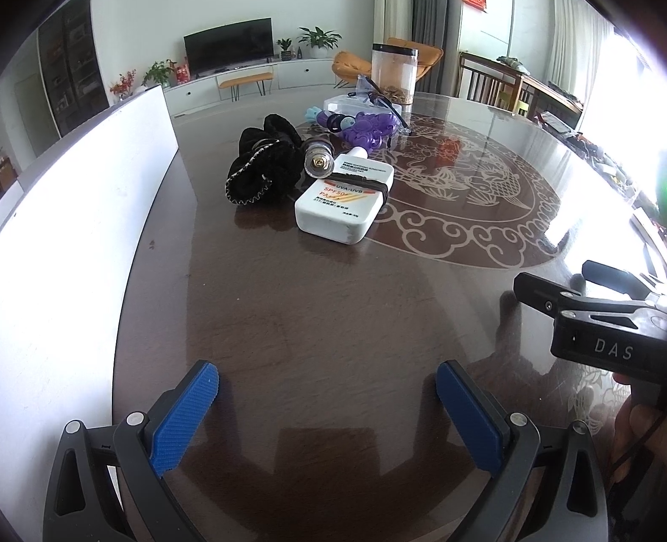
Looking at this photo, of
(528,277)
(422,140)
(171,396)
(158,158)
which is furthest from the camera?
(422,140)

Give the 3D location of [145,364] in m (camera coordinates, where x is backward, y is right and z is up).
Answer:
(-0.109, -0.103, -0.050)

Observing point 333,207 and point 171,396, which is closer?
point 171,396

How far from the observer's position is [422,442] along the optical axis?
0.304 feet

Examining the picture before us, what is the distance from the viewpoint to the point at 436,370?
0.115m

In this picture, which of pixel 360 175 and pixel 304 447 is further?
pixel 360 175

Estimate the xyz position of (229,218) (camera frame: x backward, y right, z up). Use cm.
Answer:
(-18.3, -7.8, 4.0)

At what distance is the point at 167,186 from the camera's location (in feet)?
0.726

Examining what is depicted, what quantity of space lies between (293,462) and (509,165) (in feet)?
1.274

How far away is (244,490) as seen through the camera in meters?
0.077

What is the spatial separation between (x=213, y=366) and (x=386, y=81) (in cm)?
50.8

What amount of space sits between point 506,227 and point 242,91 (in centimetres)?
271.1

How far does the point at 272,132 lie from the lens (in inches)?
8.16

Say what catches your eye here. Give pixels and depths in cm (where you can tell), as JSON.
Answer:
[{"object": "white sunscreen bottle", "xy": [345, 198], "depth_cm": 16.9}, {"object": "purple toy", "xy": [369, 129], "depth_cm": 23.2}, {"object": "dark hair tie", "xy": [365, 181]}, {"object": "black scrunchie", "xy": [263, 160], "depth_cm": 17.4}, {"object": "white board", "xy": [56, 249]}]

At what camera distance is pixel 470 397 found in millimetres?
77

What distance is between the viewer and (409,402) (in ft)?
0.344

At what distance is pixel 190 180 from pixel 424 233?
0.220 metres

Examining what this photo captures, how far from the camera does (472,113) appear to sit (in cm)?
44.0
